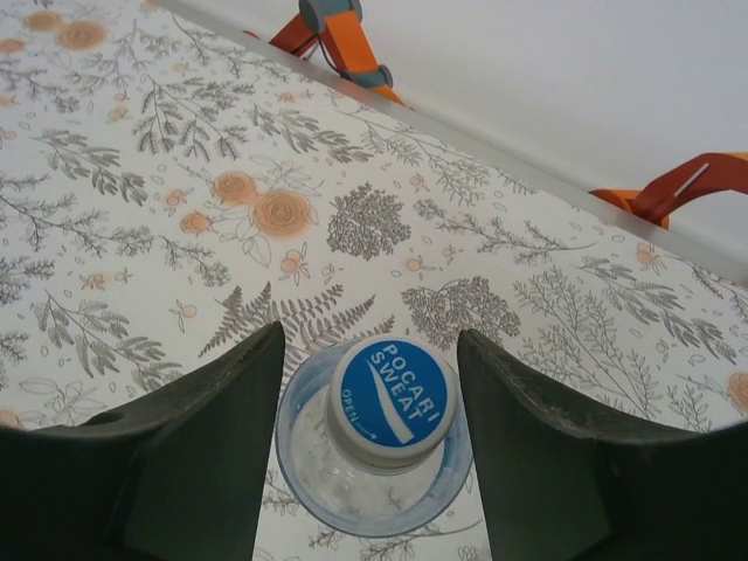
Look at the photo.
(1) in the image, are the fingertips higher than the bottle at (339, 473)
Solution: Yes.
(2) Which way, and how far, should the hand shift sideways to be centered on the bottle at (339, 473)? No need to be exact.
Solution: It's 8 mm to the left.
